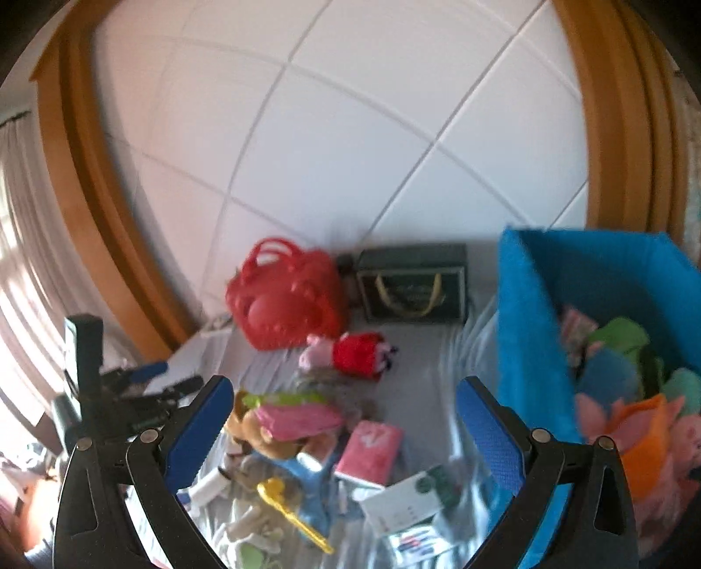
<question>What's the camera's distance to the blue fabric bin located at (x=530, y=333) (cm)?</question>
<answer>approximately 23.7 centimetres</answer>
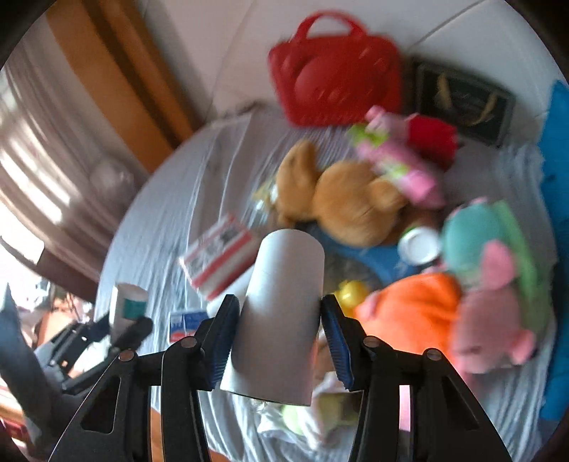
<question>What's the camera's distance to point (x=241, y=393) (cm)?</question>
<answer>approximately 7.7 centimetres</answer>
